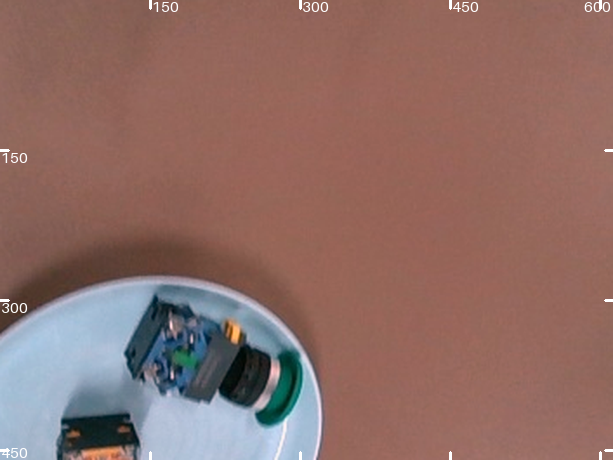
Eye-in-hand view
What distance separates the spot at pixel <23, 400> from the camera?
Roughly 29.6 centimeters.
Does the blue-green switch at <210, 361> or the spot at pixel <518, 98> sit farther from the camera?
The more distant is the spot at pixel <518, 98>.
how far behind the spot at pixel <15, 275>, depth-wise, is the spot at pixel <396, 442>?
That's about 11.2 centimeters.
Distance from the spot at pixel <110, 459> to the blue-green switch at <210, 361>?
Roughly 6.3 centimeters in a straight line.
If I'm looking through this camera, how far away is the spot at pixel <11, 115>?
Estimated at 26.6 centimeters.
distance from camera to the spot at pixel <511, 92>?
About 35.8 centimeters from the camera.
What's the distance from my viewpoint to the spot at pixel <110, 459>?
Estimated at 29.3 centimeters.
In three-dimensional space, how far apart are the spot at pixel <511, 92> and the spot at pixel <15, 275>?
25.9 centimeters or so.
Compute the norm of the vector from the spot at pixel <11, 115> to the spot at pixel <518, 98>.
The distance is about 24.8 centimeters.
